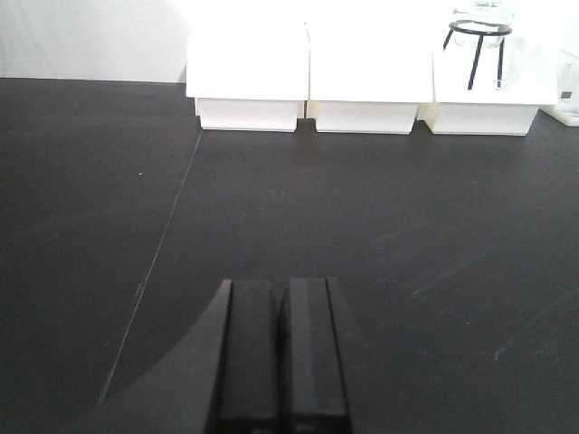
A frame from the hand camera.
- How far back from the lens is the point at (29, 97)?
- 699 millimetres
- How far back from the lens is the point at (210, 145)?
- 569 millimetres
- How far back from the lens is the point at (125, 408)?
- 66 millimetres
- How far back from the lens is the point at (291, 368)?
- 79 millimetres
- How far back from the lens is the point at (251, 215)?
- 433 millimetres
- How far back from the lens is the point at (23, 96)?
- 702 millimetres
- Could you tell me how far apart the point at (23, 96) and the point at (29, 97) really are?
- 12 millimetres
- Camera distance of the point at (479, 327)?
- 315 millimetres
